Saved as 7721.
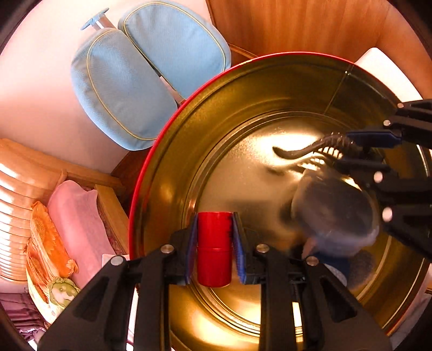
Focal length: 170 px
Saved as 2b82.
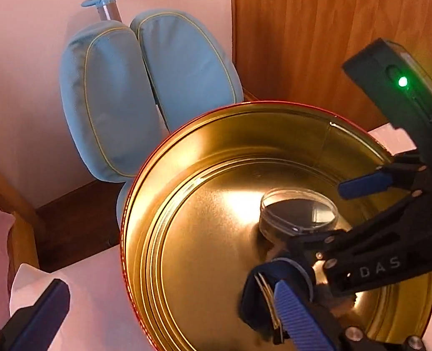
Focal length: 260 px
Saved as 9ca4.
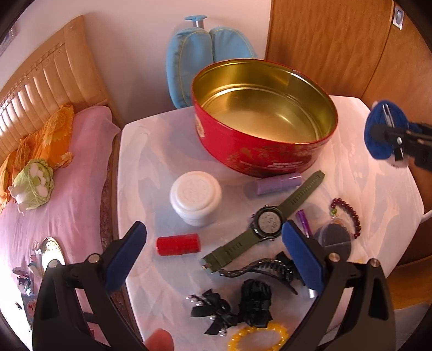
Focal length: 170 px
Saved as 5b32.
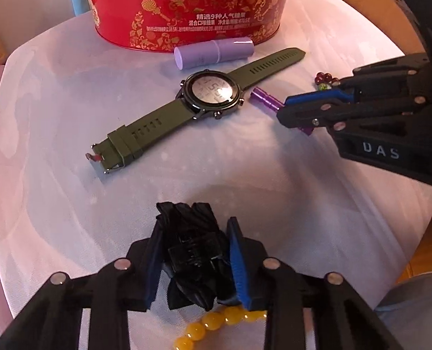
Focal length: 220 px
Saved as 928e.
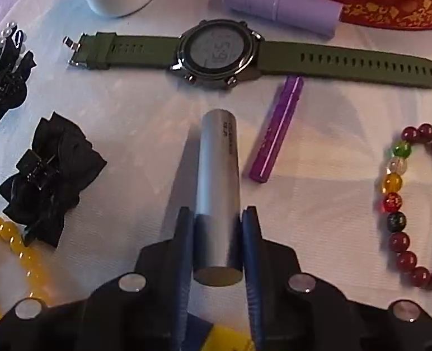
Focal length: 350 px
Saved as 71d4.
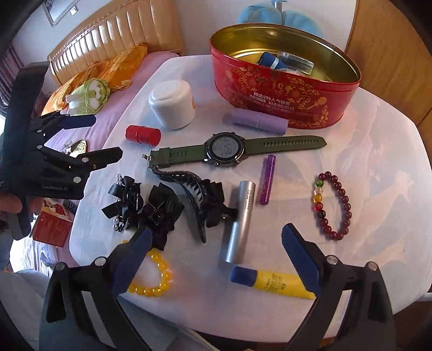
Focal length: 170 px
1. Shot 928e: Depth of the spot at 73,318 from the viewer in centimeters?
Estimated at 7.4 centimeters.
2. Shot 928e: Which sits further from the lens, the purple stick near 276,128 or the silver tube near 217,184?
The purple stick, it's more distant.
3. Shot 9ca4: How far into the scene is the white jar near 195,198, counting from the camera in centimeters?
It's about 18.1 centimeters away.
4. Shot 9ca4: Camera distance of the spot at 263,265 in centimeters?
Estimated at 18.5 centimeters.
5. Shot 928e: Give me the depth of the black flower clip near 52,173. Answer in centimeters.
Depth: 15.9 centimeters.
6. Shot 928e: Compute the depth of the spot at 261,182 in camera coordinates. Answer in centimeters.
I'd estimate 16.5 centimeters.
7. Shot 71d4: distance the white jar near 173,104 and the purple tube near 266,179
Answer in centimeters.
Best guess: 14.2 centimeters.
